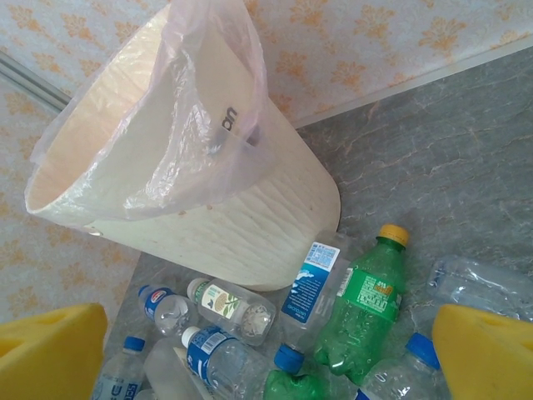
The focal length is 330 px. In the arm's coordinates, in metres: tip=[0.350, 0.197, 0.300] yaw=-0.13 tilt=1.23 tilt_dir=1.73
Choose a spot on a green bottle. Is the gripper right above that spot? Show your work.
Green bottle: pixel (366, 301)
Going straight down, the gripper lands: below the picture
Offset right in the picture ≈ -0.058 m
Offset up in the picture ≈ 0.086 m
Picture right, in the arm's axes = (cos(yaw), sin(yaw)) = (cos(-0.13), sin(-0.13)) = (0.992, -0.130)
Picture up, in the arm's axes = (-sin(yaw), cos(yaw)) = (0.130, 0.992)
Move = offset right × picture right + offset up × picture up = -0.058 × (0.992, -0.130) + 0.086 × (0.130, 0.992) = (-0.046, 0.093) m
Goal = tip + move = (0.350, 0.197) + (-0.046, 0.093) = (0.304, 0.290) m
Length of the move = √((-0.046)² + 0.093²) = 0.104 m
Lined up (within 0.02 m)? 0.104 ≥ 0.02, so no
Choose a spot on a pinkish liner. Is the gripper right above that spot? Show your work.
Pinkish liner: pixel (252, 79)
Going straight down, the gripper lands: below the picture
Offset right in the picture ≈ -0.054 m
Offset up in the picture ≈ 0.237 m
Picture right, in the arm's axes = (cos(yaw), sin(yaw)) = (cos(-0.13), sin(-0.13)) = (0.992, -0.130)
Picture up, in the arm's axes = (-sin(yaw), cos(yaw)) = (0.130, 0.992)
Move = offset right × picture right + offset up × picture up = -0.054 × (0.992, -0.130) + 0.237 × (0.130, 0.992) = (-0.023, 0.242) m
Goal = tip + move = (0.350, 0.197) + (-0.023, 0.242) = (0.327, 0.439) m
Length of the move = √((-0.023)² + 0.242²) = 0.243 m
Lined up (within 0.02 m)? 0.243 ≥ 0.02, so no
